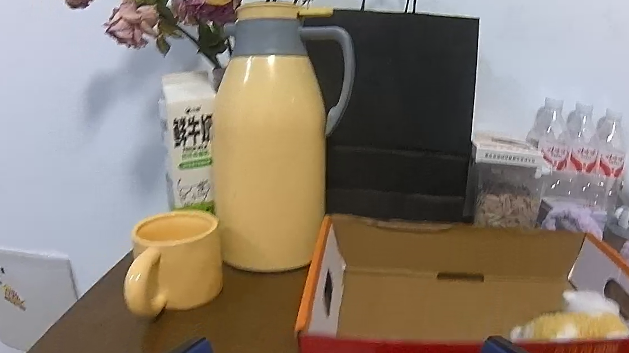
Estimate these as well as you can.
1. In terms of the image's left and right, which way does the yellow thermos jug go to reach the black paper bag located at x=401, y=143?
Right.
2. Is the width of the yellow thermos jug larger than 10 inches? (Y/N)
N.
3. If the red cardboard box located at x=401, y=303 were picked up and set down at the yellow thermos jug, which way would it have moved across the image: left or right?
Left.
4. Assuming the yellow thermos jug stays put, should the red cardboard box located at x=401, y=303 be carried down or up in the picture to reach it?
Up.
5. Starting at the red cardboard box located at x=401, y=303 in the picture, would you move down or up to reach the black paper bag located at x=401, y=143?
Up.
